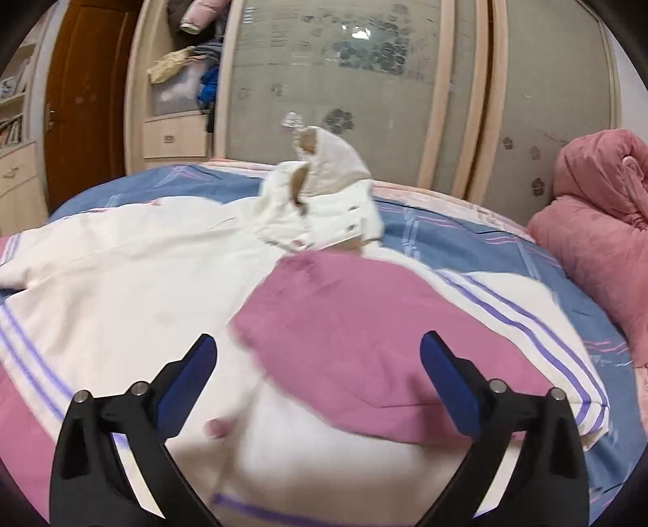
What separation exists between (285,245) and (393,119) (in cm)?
68.5

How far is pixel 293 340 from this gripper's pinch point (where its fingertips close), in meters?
0.04

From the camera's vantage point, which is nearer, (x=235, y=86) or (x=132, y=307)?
(x=132, y=307)

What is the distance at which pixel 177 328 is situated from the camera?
7.06 inches

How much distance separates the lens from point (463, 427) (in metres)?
0.06

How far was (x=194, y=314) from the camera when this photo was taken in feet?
0.64

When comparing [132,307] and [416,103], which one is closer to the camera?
[132,307]

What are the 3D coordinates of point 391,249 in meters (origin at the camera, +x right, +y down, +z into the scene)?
(0.103, -0.021, 0.352)

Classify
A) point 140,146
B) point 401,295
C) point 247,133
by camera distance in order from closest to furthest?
point 401,295 → point 247,133 → point 140,146

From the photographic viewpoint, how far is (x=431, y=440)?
4.43 inches

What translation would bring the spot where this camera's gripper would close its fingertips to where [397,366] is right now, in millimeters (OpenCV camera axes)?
(49, 30, 18)

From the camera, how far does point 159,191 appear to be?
0.45 m

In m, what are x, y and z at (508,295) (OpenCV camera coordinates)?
(0.180, 0.030, 0.188)

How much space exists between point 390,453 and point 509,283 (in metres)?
0.20

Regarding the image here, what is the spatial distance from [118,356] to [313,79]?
35.44 inches

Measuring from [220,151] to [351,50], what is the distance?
623mm

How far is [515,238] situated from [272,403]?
2.158 ft

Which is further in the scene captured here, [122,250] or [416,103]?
[416,103]

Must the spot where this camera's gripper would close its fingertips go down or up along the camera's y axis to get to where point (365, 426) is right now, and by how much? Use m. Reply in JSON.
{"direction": "down", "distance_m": 0.058}

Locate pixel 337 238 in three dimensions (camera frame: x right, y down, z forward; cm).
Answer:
(1.9, -3.0, 29.1)

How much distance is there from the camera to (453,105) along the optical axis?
2.120 ft

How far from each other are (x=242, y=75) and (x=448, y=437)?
1.06 m

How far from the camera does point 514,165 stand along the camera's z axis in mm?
669

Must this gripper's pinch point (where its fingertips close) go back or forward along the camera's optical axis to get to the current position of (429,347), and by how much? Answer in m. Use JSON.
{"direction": "back", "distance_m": 0.027}

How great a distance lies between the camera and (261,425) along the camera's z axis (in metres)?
0.13

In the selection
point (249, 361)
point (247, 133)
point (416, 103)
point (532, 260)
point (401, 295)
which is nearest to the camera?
point (249, 361)

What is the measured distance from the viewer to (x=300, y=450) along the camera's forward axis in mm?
116
